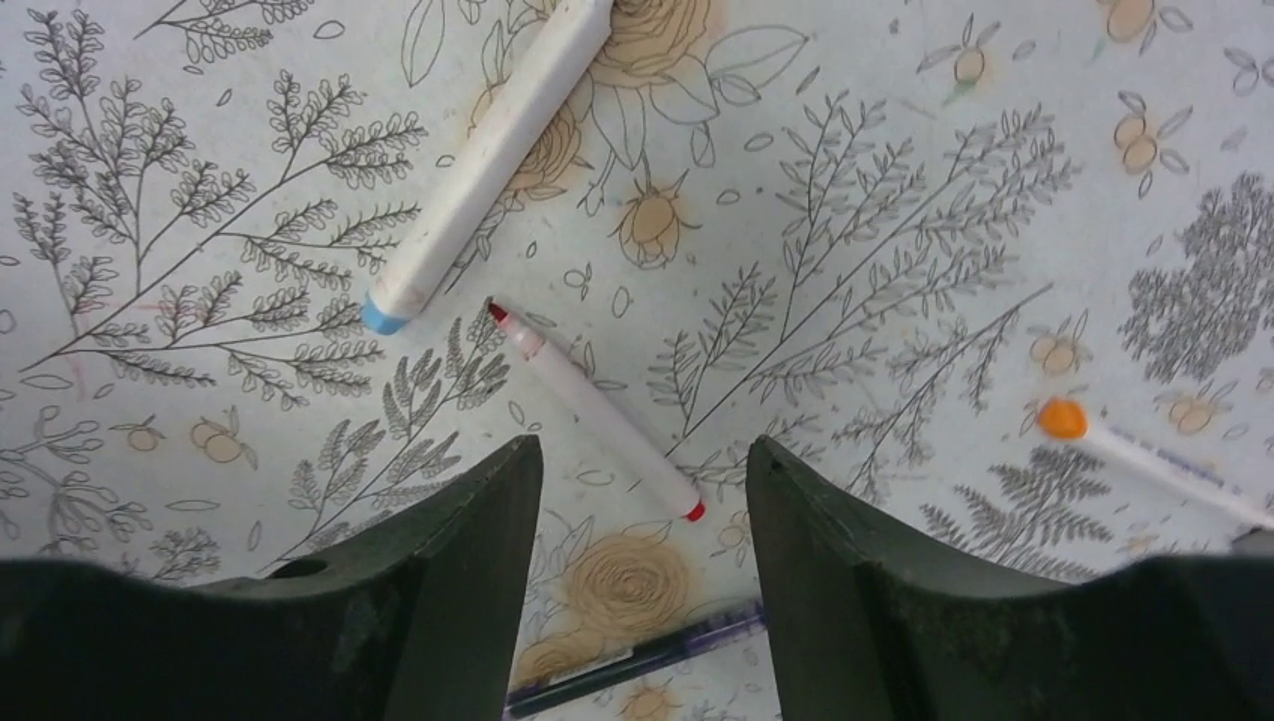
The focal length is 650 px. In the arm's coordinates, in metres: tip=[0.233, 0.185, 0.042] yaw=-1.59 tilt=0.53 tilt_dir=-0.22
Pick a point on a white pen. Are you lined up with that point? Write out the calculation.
White pen: at (550, 364)
Spot straight below the gripper: (625, 383)
Offset right in the picture ~ -0.020 m
Offset up in the picture ~ 0.010 m
Picture right, in the arm's axes = (cos(yaw), sin(yaw)) = (cos(-1.59), sin(-1.59)) = (-0.019, -1.000)
Picture up, in the arm's axes = (-sin(yaw), cos(yaw)) = (1.000, -0.019)
Move = offset right * picture right + offset up * picture up = -0.020 * (-0.019, -1.000) + 0.010 * (1.000, -0.019) = (0.010, 0.020) m
Goal = tip + move = (0.233, 0.185) + (0.010, 0.020) = (0.243, 0.205) m
Length of the move = sqrt(0.010**2 + 0.020**2) = 0.022 m
Lined up (within 0.02 m)? 0.022 >= 0.02, so no
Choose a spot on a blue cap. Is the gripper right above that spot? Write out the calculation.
Blue cap: at (382, 323)
Spot straight below the gripper: (625, 383)
Offset right in the picture ~ -0.060 m
Offset up in the picture ~ 0.024 m
Picture right, in the arm's axes = (cos(yaw), sin(yaw)) = (cos(-1.59), sin(-1.59)) = (-0.019, -1.000)
Picture up, in the arm's axes = (-sin(yaw), cos(yaw)) = (1.000, -0.019)
Move = offset right * picture right + offset up * picture up = -0.060 * (-0.019, -1.000) + 0.024 * (1.000, -0.019) = (0.025, 0.060) m
Goal = tip + move = (0.233, 0.185) + (0.025, 0.060) = (0.258, 0.245) m
Length of the move = sqrt(0.025**2 + 0.060**2) = 0.065 m
Lined up (within 0.02 m)? 0.065 >= 0.02, so no
